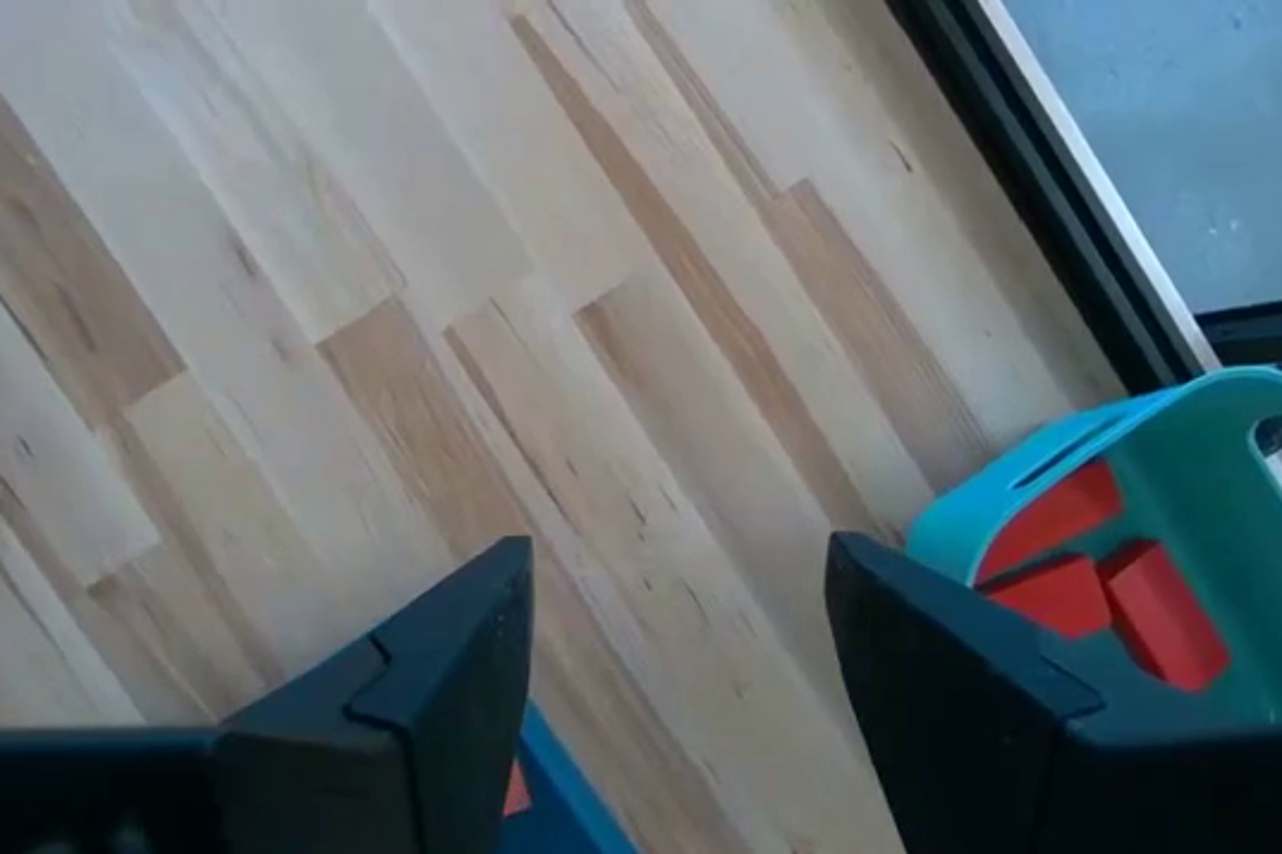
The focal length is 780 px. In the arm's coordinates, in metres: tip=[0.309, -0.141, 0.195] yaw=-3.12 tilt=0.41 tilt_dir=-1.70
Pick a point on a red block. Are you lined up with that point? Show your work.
Red block: at (1165, 630)
Spot straight below the gripper: (610, 501)
Offset right in the image ≈ 0.230 m
Offset up in the image ≈ -0.054 m
Image right, in the arm's axes = (cos(yaw), sin(yaw)) = (cos(-3.12), sin(-3.12)) = (-1.000, -0.022)
Image up, in the arm's axes = (-sin(yaw), cos(yaw)) = (0.022, -1.000)
Move = offset right × image right + offset up × image up = 0.230 × (-1.000, -0.022) + (-0.054) × (0.022, -1.000) = (-0.231, 0.049) m
Goal = tip + move = (0.309, -0.141) + (-0.231, 0.049) = (0.078, -0.092) m
Distance to move = √((-0.231)² + 0.049²) = 0.236 m
Lined up (within 0.02 m)? 0.236 ≥ 0.02, so no
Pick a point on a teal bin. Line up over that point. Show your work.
Teal bin: at (1204, 501)
Spot straight below the gripper: (610, 501)
Offset right in the image ≈ 0.243 m
Offset up in the image ≈ 0.000 m
Image right, in the arm's axes = (cos(yaw), sin(yaw)) = (cos(-3.12), sin(-3.12)) = (-1.000, -0.022)
Image up, in the arm's axes = (-sin(yaw), cos(yaw)) = (0.022, -1.000)
Move = offset right × image right + offset up × image up = 0.243 × (-1.000, -0.022) + 0.000 × (0.022, -1.000) = (-0.243, -0.005) m
Goal = tip + move = (0.309, -0.141) + (-0.243, -0.005) = (0.066, -0.146) m
Distance to move = √((-0.243)² + (-0.005)²) = 0.243 m
Lined up to begin with (within 0.02 m)? 0.243 ≥ 0.02, so no
